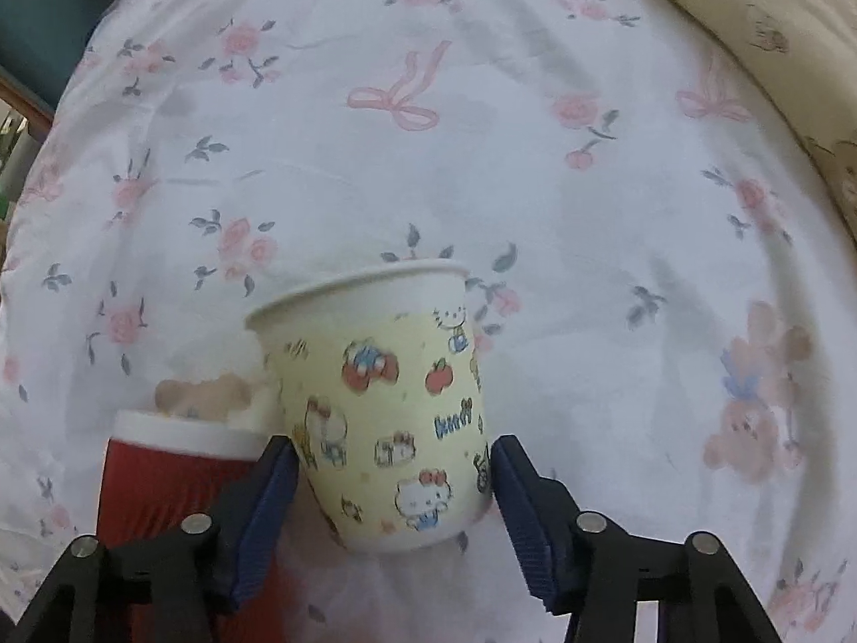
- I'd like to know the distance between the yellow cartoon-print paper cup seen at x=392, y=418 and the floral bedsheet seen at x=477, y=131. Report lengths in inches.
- Roughly 5.2 in
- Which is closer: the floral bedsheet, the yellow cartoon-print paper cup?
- The yellow cartoon-print paper cup
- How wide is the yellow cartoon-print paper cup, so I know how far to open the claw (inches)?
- Roughly 2.1 in
